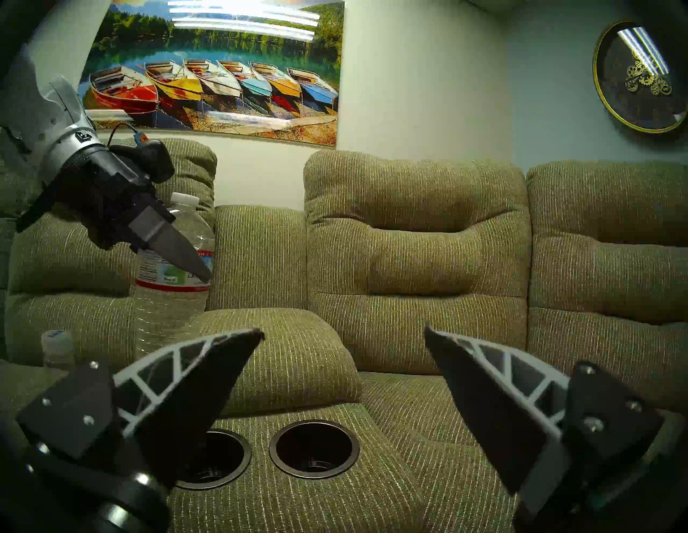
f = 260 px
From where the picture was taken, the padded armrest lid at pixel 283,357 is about 39 centimeters away.
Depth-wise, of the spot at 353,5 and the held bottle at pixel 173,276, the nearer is the held bottle at pixel 173,276.
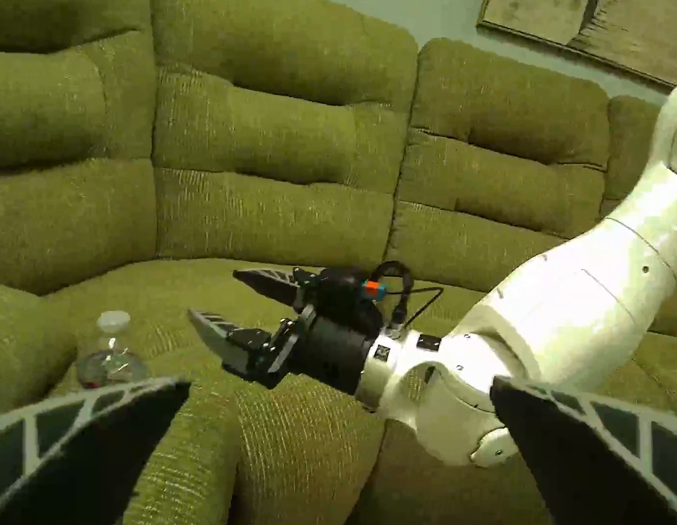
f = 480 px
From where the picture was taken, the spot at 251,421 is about 63 centimeters away.
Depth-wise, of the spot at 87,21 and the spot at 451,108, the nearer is the spot at 87,21.
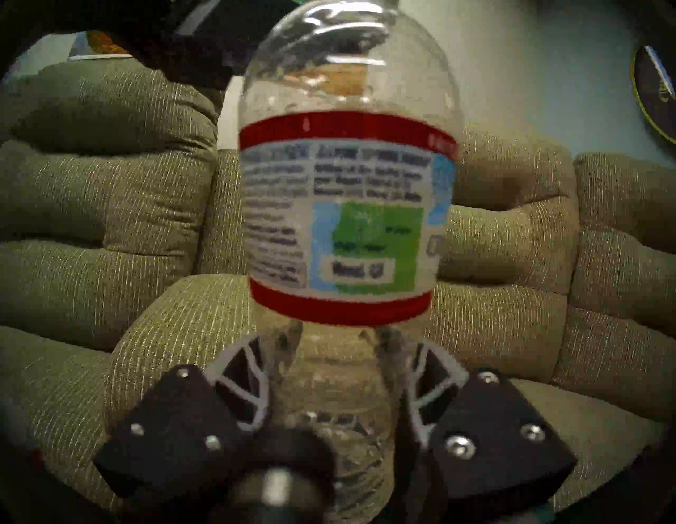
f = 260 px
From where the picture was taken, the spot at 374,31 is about 5 centimeters away.
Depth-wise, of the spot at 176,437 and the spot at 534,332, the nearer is the spot at 176,437.
